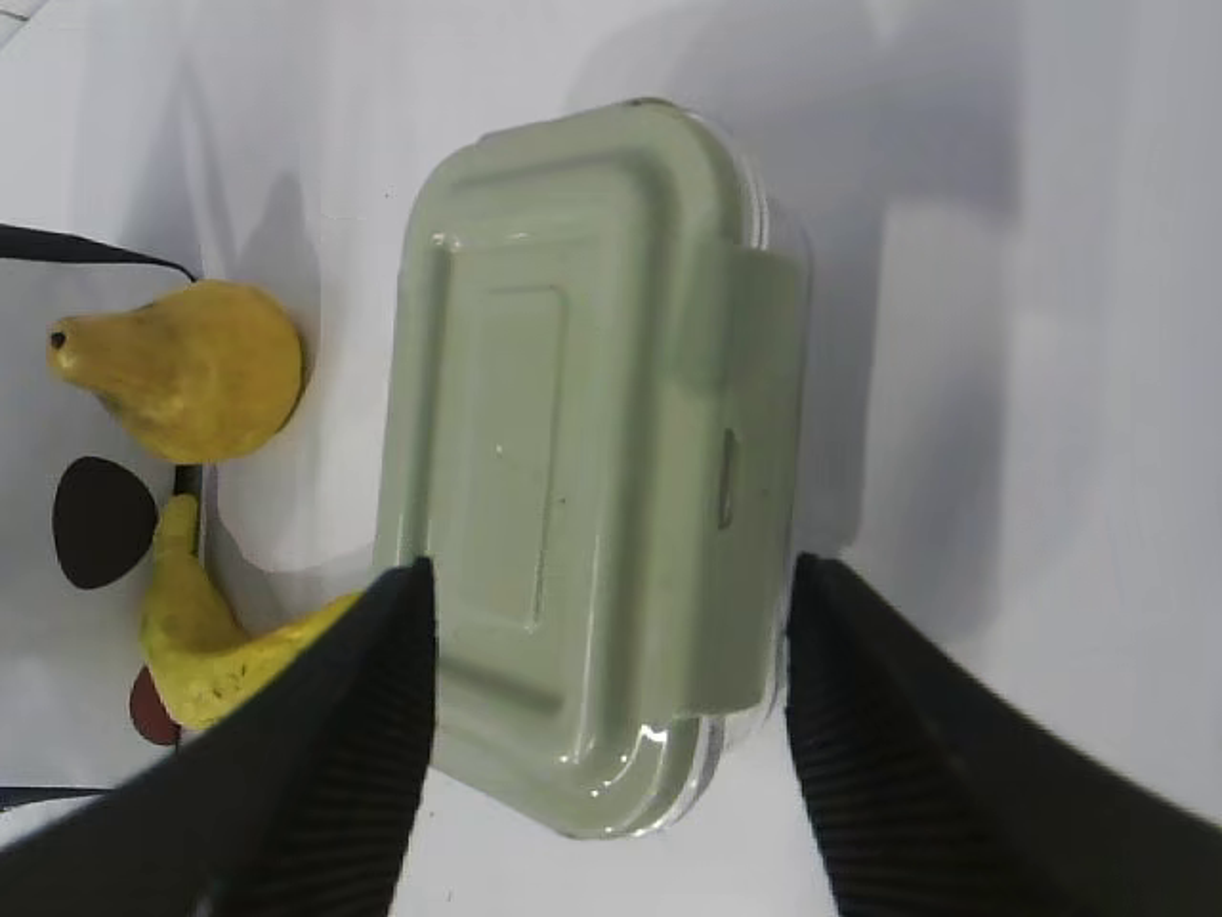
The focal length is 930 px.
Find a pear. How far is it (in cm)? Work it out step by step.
Location: (197, 371)
Endpoints: (159, 298), (204, 463)
Apparent size = √((204 − 159)² + (463 − 298)²) = 171 px
True size ≈ 6.2 cm
Distance from the camera = focal length × true size ÷ apparent size = 930 × 6.2 ÷ 171 = 33.7 cm
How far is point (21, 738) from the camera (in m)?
0.364
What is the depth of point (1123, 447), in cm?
17.4
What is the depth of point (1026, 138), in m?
0.188
